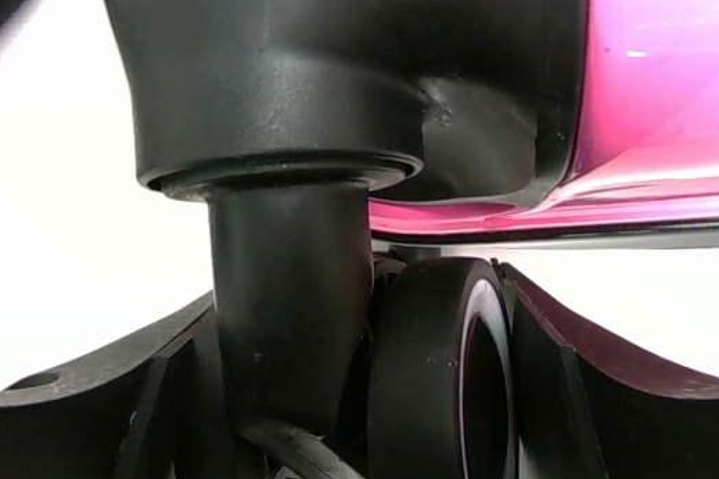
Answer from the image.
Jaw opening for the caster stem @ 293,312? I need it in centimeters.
2.4
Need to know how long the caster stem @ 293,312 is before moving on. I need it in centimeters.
3.8
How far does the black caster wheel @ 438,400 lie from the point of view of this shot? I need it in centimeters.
8.2
